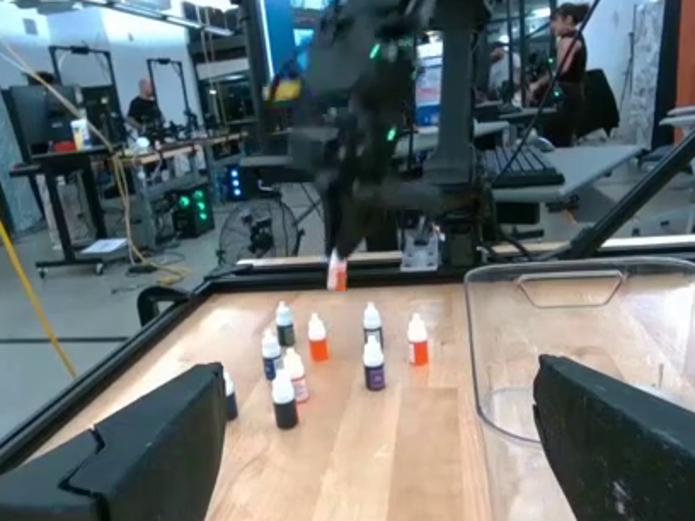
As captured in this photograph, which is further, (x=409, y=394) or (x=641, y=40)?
(x=641, y=40)

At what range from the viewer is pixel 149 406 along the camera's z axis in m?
0.081

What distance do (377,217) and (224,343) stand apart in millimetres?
231

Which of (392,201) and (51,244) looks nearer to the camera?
(392,201)

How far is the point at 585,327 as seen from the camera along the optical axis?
22.80 inches

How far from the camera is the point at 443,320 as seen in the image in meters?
0.627

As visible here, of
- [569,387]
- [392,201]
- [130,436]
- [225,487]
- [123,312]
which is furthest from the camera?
[123,312]

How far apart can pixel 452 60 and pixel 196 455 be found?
0.717 m

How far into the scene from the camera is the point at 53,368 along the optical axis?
8.119 feet

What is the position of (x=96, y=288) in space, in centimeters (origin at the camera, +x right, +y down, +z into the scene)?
(-170.1, 19.1, 364.9)

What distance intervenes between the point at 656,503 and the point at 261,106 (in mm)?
1215

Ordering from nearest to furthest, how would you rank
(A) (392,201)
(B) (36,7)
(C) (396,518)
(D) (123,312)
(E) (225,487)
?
(C) (396,518) < (E) (225,487) < (A) (392,201) < (D) (123,312) < (B) (36,7)

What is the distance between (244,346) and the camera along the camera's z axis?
0.615m

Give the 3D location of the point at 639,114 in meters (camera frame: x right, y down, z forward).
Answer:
(2.188, -1.090, 4.239)

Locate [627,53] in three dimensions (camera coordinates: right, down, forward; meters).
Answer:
(2.047, -1.513, 4.142)

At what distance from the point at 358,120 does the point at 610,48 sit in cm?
433.5

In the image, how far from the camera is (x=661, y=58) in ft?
13.563

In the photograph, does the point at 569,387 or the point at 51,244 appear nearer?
the point at 569,387

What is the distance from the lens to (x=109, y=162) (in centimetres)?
370.1

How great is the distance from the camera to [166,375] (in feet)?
1.839

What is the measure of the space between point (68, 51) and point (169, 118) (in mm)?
951

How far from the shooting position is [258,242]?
339.5 cm

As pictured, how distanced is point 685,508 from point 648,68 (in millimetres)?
4859
